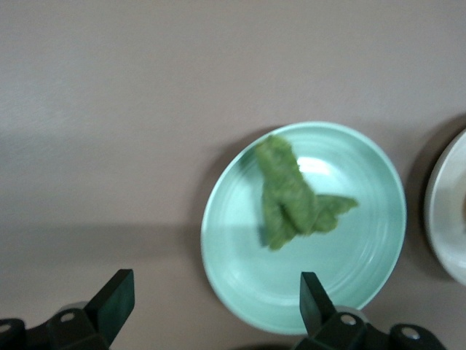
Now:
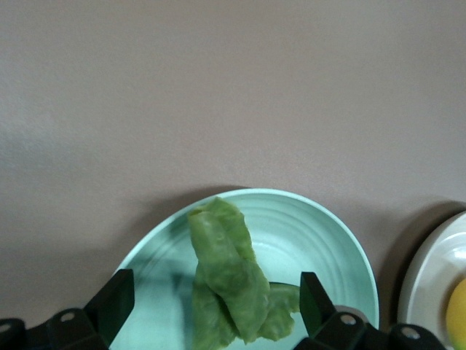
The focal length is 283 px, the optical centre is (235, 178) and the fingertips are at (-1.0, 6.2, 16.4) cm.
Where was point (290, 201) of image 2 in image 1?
[326, 130]
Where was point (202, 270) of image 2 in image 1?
[268, 186]
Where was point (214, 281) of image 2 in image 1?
[277, 193]
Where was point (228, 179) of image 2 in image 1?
[276, 120]
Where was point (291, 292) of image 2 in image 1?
[334, 199]
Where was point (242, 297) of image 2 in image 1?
[298, 203]
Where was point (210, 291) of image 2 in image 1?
[275, 201]
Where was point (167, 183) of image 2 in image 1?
[231, 130]
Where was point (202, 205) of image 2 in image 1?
[261, 141]
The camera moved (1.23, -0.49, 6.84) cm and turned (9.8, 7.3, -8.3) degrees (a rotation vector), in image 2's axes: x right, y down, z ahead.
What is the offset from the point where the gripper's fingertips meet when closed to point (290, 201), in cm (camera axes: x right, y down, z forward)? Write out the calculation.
In image 1: (326, 130)
Lens distortion: small
Without the rotation = (326, 130) rotated by (-9.8, -7.3, 8.3) degrees = (289, 190)
Shift in y = 190 - 201 = -11 px
Pixels from centre = 190 - 178 = 12 px
Depth = (focal length * move down - pixels from centre * move ahead) / shift = (283 * (-0.49) - 12 * 6.84) / (-11) = (-138.67 - 82.08) / (-11) = -220.75 / (-11) = 20.1 cm
Right of the camera = (x - centre x) * depth / focal length = (290 - 235) * 20.1 / 283 = 3.9 cm
Down from the camera = (y - centre y) * depth / focal length = (201 - 178) * 20.1 / 283 = 1.6 cm
From the fingertips = (right, down, depth) - fingertips = (3.9, 1.6, 20.1) - (-1.0, 6.2, 16.4) = (4.9, -4.6, 3.7) cm
Between the fingers? no
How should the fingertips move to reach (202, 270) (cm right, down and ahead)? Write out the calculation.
In image 1: (268, 186)
Lens distortion: small
Without the rotation = (268, 186) rotated by (-9.8, -7.3, 8.3) degrees = (227, 237)
Shift in y = 237 - 270 = -33 px
Pixels from centre = 237 - 178 = 59 px
Depth = (focal length * move down - pixels from centre * move ahead) / shift = (283 * (-0.49) - 59 * 6.84) / (-33) = (-138.67 - 403.56) / (-33) = -542.23 / (-33) = 16.4 cm
Right of the camera = (x - centre x) * depth / focal length = (202 - 235) * 16.4 / 283 = -1.9 cm
Down from the camera = (y - centre y) * depth / focal length = (270 - 178) * 16.4 / 283 = 5.3 cm
From the fingertips = (right, down, depth) - fingertips = (-1.9, 5.3, 16.4) - (-1.0, 6.2, 16.4) = (-0.9, -0.9, 0.0) cm
Between the fingers? yes
